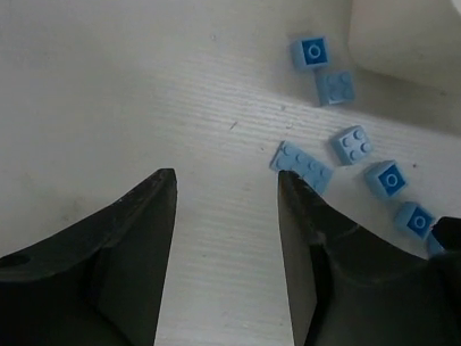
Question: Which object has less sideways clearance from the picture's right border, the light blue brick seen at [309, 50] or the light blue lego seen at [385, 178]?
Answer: The light blue lego.

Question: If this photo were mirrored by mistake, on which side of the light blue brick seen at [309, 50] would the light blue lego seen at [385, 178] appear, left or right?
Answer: Left.

